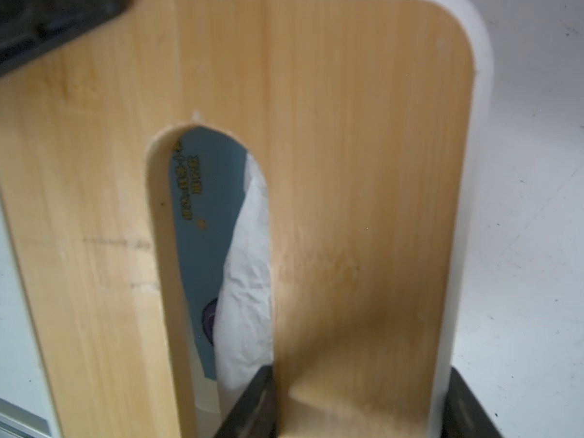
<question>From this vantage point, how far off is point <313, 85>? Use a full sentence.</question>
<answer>Point <313, 85> has a depth from the camera of 6.9 centimeters.</answer>
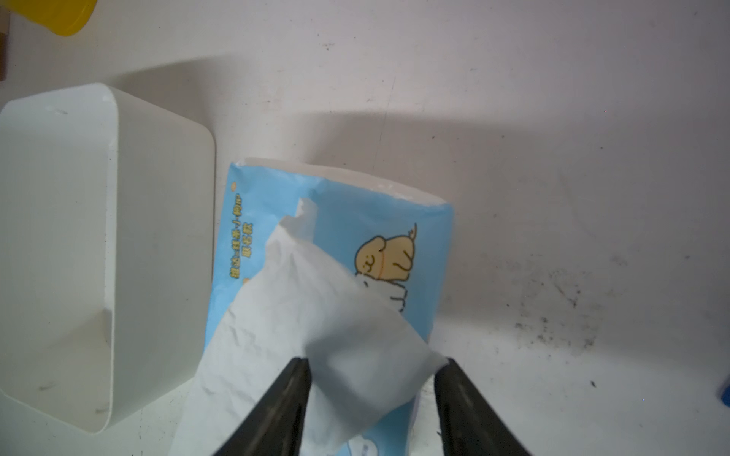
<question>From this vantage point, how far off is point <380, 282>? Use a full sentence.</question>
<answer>Point <380, 282> has a depth from the camera of 9.2 centimeters.</answer>
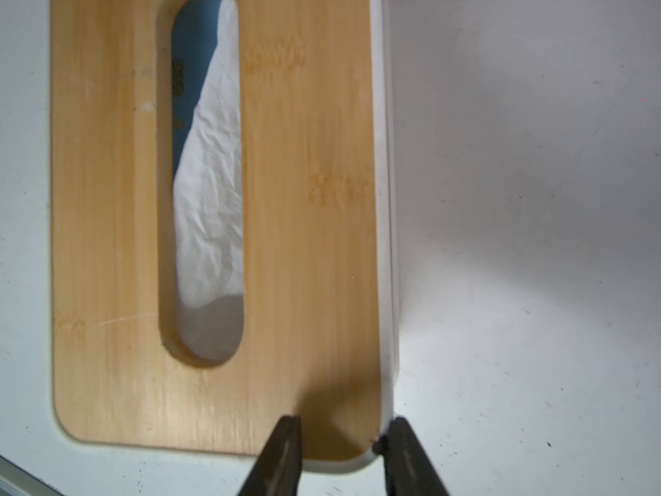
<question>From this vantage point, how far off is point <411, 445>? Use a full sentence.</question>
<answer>Point <411, 445> has a depth from the camera of 8.0 centimeters.</answer>
